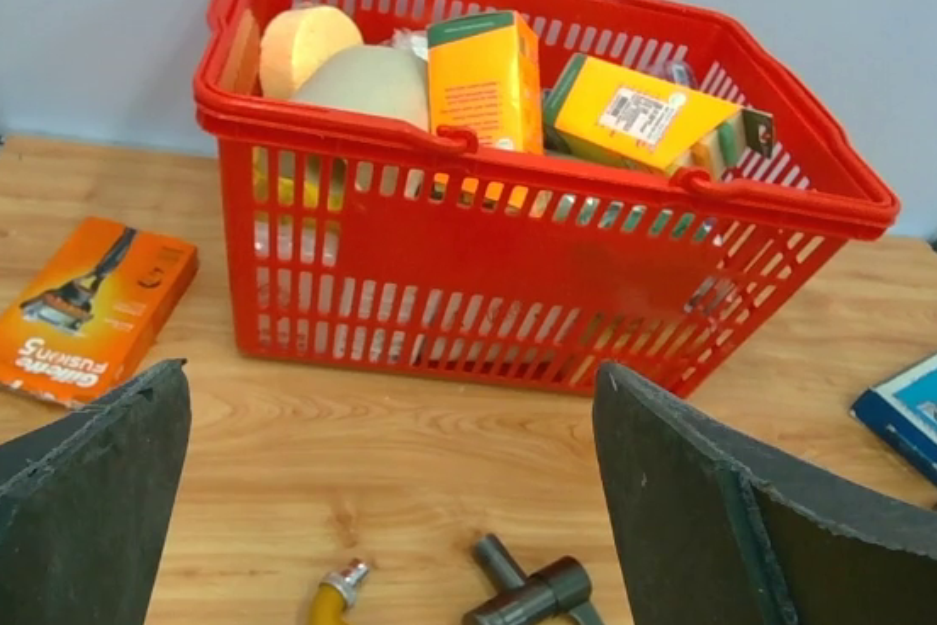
[request] If you stood where the camera is, facing the same way, which way, left or right, would you turn your head to look straight at the orange box at column 67, row 342?
[reply] left
[request] From the camera's view, if the gripper moved a little leftward, would the space between it and the grey metal valve at column 535, row 596 get smaller or larger?
[reply] larger
